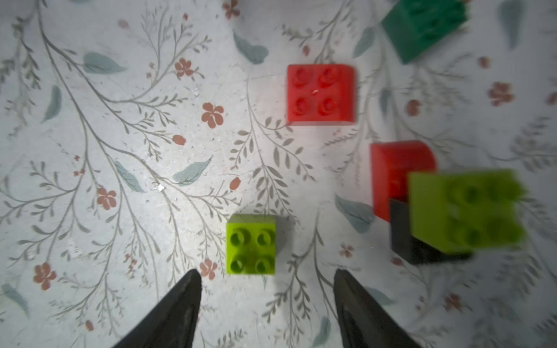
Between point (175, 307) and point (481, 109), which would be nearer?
point (175, 307)

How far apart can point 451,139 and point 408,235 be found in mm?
83

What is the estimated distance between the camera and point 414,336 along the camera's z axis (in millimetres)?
148

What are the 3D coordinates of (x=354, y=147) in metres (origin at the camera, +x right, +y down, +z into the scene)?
(0.061, -0.015, 0.141)

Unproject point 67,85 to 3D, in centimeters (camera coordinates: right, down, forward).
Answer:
(-14.4, -5.6, 13.8)

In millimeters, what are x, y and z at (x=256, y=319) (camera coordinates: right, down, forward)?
(-10, 105, 148)

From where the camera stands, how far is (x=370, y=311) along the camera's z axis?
0.067m

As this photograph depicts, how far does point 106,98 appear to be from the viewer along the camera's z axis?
13.9 cm

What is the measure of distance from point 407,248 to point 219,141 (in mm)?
133

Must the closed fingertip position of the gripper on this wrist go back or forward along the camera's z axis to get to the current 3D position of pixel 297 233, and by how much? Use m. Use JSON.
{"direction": "forward", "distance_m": 0.049}

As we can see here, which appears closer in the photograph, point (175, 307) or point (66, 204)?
point (175, 307)

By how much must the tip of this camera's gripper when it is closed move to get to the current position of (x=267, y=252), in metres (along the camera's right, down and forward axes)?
(-0.002, -0.002, 0.028)

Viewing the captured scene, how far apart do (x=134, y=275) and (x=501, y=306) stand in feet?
0.907

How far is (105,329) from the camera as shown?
0.148m

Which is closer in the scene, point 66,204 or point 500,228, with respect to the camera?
point 500,228

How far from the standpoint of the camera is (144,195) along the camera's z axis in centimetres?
14.3

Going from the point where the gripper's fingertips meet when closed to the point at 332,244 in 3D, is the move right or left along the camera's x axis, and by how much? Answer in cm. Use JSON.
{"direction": "right", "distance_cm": 4.6}

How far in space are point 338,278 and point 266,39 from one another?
0.145 m

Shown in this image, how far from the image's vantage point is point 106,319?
14.8 centimetres

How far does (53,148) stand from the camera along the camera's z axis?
14.1 cm

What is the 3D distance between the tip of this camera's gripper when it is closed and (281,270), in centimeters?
5.5

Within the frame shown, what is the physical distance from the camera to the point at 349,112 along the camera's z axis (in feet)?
0.429

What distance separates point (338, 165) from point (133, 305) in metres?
0.182

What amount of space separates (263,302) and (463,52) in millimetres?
222

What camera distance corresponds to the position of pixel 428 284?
14.6cm
